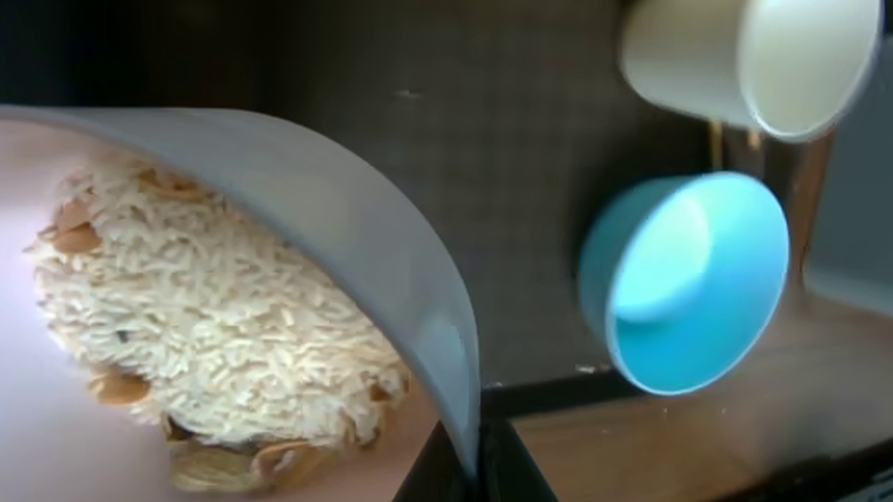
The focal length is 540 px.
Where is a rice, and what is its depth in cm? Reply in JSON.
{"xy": [193, 305], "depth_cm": 12.6}
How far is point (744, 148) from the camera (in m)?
0.321
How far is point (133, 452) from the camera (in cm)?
13.3
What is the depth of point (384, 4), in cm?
21.8
